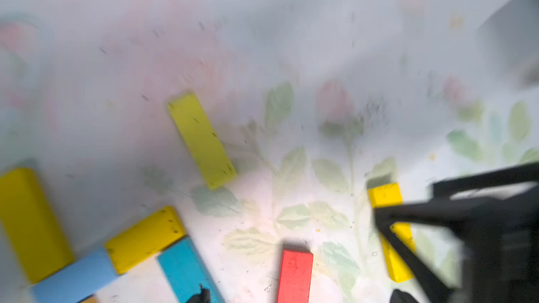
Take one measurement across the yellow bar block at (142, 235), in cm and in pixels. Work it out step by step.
Actual size ≈ 2.9 cm
Edge pixels: (136, 224), (154, 253)
Size in pixels = √((154 - 136)² + (253 - 224)²) = 34 px
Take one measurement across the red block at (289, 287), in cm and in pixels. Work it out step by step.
Actual size ≈ 2.9 cm
Edge pixels: (278, 286), (309, 289)
Size in pixels = √((309 - 278)² + (289 - 286)²) = 31 px
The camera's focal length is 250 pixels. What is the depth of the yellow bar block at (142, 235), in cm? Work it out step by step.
Distance from the camera = focal length × actual size / size in pixels = 250 × 2.9 / 34 = 21.3 cm
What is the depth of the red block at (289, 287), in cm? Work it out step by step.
Distance from the camera = focal length × actual size / size in pixels = 250 × 2.9 / 31 = 23.4 cm
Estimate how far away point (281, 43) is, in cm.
27.1
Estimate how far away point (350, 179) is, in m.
0.261
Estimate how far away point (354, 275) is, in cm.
24.7
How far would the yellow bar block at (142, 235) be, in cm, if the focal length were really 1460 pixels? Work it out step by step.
Distance from the camera = focal length × actual size / size in pixels = 1460 × 2.9 / 34 = 124.5 cm
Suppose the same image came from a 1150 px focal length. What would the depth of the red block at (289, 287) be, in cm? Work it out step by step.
Distance from the camera = focal length × actual size / size in pixels = 1150 × 2.9 / 31 = 107.6 cm
